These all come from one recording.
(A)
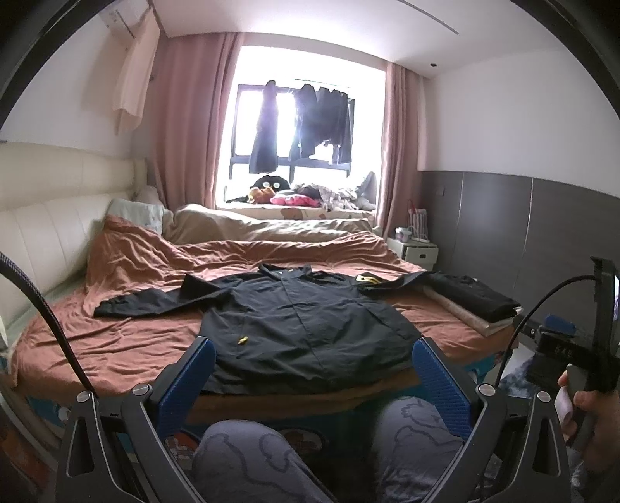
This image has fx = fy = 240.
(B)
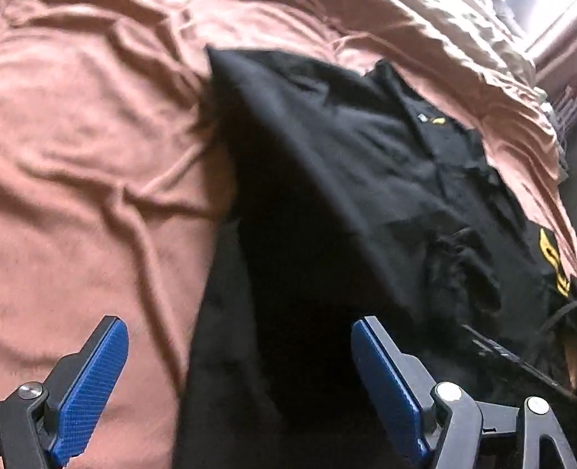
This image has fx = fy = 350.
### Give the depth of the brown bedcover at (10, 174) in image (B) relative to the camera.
approximately 6.3 inches

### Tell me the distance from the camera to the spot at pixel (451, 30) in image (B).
approximately 27.8 inches

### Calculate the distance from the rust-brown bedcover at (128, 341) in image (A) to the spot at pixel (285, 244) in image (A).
approximately 36.2 inches

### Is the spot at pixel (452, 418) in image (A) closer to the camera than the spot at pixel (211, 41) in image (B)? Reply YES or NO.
YES

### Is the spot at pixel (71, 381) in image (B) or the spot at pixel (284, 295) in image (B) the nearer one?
the spot at pixel (71, 381) in image (B)

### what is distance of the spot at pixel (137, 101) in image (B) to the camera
approximately 9.5 inches

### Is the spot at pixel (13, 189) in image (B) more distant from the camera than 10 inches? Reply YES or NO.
NO

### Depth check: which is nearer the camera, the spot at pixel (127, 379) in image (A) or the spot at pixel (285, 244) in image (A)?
the spot at pixel (127, 379) in image (A)

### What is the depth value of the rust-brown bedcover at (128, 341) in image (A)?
approximately 16.8 inches

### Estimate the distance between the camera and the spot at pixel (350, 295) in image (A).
approximately 21.3 inches

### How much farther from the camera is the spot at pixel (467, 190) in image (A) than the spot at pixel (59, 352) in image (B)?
58.1 inches

